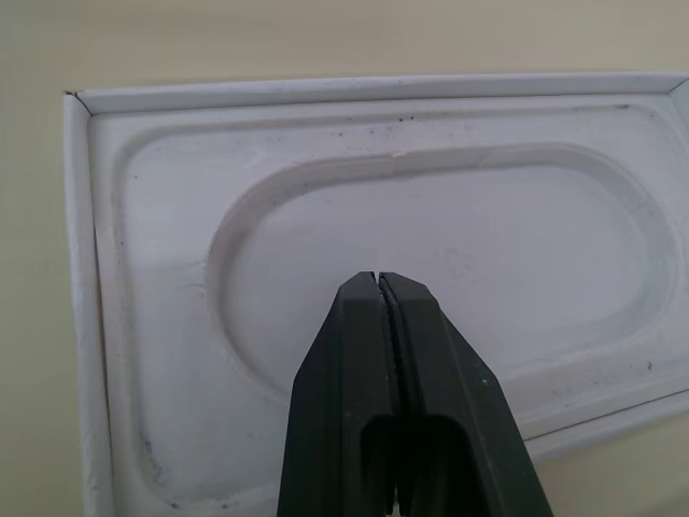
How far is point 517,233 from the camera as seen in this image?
12.1cm

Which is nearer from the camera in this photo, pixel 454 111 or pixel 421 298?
pixel 421 298

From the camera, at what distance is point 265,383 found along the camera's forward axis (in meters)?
0.091

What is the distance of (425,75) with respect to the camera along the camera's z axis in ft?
0.392

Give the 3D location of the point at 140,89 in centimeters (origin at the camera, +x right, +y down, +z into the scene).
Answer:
(-4.7, -4.0, 10.0)

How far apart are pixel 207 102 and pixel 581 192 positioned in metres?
0.113

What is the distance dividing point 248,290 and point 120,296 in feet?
0.088

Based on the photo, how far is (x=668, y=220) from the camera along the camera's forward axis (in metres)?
0.130

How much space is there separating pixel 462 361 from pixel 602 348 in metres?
0.069

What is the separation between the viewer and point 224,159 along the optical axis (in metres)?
0.103

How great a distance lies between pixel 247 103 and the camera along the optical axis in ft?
0.354

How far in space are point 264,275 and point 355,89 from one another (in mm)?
56

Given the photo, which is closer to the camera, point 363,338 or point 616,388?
point 363,338

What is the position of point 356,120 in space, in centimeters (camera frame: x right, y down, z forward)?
(0.5, -3.7, 11.4)

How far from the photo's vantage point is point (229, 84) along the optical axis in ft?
0.344

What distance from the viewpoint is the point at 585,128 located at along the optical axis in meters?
0.137

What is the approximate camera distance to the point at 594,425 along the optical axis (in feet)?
0.343

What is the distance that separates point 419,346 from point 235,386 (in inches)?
1.69

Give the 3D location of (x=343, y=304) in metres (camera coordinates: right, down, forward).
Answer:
(0.001, 0.008, 0.076)

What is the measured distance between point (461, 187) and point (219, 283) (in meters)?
0.071

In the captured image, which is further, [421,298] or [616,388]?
[616,388]
